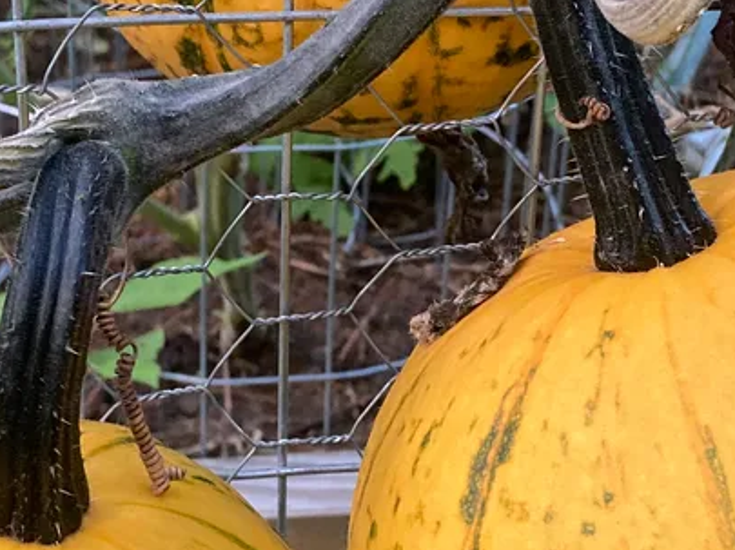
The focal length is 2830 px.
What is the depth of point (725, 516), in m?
0.648
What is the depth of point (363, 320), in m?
1.294
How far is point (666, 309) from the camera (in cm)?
67.6
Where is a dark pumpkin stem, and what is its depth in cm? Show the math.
Pixel: (49, 347)
Edge pixels: (17, 538), (82, 147)
Size in pixels = sqrt((82 - 17)^2 + (538 - 147)^2) = 396 px
Physical size: about 9.1 cm
Depth = focal length * physical size / size in pixels = 2830 * 9.1 / 396 = 65.0 cm
